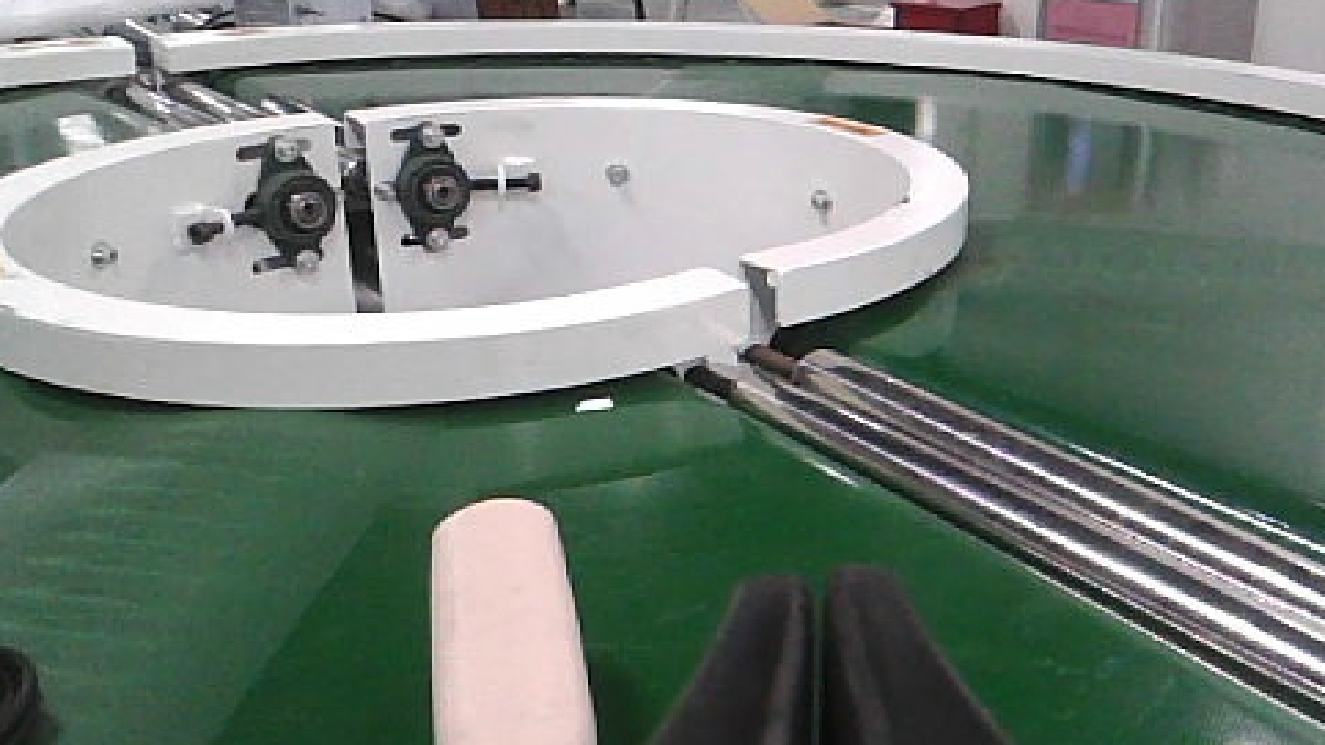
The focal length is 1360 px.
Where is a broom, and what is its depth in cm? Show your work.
Location: (512, 680)
Edge pixels: (432, 721), (589, 695)
Apparent size = sqrt((589 - 432)**2 + (721 - 695)**2) = 159 px
Physical size ~ 3.8 cm
Depth = focal length * physical size / apparent size = 1360 * 3.8 / 159 = 32.5 cm
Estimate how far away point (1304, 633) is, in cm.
46.1
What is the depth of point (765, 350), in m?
0.707
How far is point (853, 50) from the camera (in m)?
1.649
